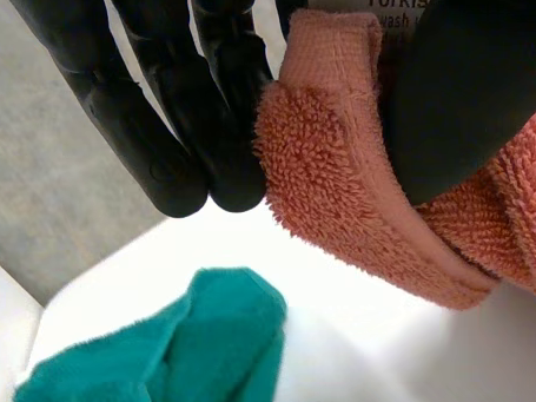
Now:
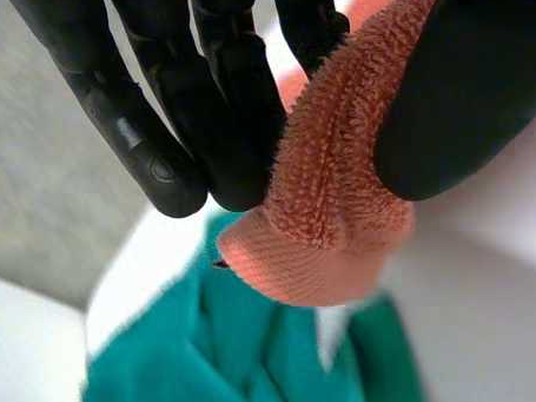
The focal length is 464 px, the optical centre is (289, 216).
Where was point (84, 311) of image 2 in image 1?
[43, 306]
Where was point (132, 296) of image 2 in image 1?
[98, 310]
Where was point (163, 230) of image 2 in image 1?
[152, 259]
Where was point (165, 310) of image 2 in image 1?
[131, 342]
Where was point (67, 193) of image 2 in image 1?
[78, 191]
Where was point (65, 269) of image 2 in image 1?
[44, 258]
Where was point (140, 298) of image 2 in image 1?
[106, 316]
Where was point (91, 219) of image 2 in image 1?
[89, 222]
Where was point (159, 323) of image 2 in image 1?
[121, 353]
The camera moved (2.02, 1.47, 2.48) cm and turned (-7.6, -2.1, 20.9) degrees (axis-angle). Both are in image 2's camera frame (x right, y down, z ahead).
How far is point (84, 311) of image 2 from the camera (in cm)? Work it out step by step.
Match in image 1: (43, 306)
Lens distortion: small
Without the rotation = (43, 306) rotated by (7.6, 2.1, -20.9) degrees = (105, 318)
Disparity in x = 105 - 84 = 21 px
Pixels from centre = 105 - 289 = -184 px
Depth = (focal length * move right - pixels from centre * move ahead) / disparity = (464 * 2.02 - (-184) * 2.48) / 21 = (937.28 - (-456.32)) / 21 = 1393.6 / 21 = 66.4 cm
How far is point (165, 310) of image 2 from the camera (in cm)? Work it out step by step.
Match in image 1: (131, 342)
Lens distortion: small
Without the rotation = (131, 342) rotated by (7.6, 2.1, -20.9) degrees = (196, 321)
Disparity in x = 196 - 165 = 31 px
Pixels from centre = 196 - 289 = -93 px
Depth = (focal length * move right - pixels from centre * move ahead) / disparity = (464 * 2.02 - (-93) * 2.48) / 31 = (937.28 - (-230.64)) / 31 = 1167.92 / 31 = 37.7 cm
